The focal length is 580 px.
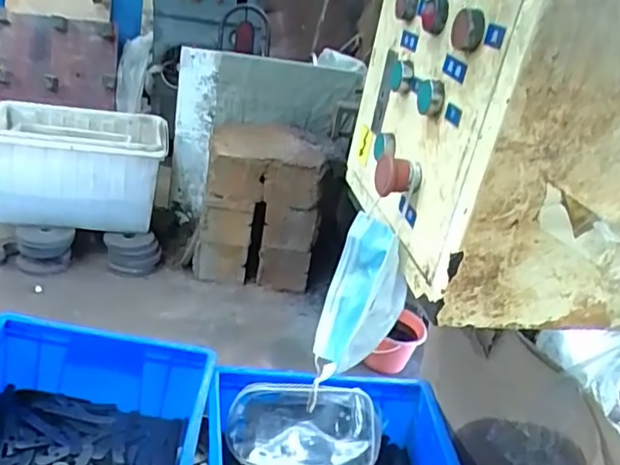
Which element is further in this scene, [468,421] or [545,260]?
[468,421]

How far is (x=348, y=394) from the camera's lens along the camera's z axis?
0.78m

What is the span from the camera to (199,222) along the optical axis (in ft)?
7.26

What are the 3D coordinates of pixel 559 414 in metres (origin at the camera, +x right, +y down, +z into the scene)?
(0.238, 0.174, 0.576)

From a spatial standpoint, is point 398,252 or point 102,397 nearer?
point 398,252

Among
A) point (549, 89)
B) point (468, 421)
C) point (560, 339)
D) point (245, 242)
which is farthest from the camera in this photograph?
point (245, 242)

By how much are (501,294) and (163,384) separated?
0.53 meters

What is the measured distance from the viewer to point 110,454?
0.72m

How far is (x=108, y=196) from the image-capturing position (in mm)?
1951

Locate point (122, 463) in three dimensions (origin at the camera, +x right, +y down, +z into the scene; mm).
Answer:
(-235, 291, 718)

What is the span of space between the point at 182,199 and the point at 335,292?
191.2 cm

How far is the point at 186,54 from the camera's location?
230.2 cm

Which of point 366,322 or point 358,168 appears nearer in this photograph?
point 366,322

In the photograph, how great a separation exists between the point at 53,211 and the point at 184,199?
56.7 cm

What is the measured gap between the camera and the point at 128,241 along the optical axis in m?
2.16

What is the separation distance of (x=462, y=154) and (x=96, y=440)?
0.59 metres

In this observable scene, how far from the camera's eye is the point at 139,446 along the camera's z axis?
0.79 m

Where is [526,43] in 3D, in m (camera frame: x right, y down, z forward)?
(0.135, -0.118, 0.375)

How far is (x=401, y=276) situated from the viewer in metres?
0.53

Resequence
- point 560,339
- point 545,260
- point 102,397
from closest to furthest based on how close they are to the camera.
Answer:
point 545,260 < point 560,339 < point 102,397

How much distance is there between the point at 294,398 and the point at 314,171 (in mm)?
1376

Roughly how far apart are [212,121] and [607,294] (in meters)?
2.04

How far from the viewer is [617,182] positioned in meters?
0.44
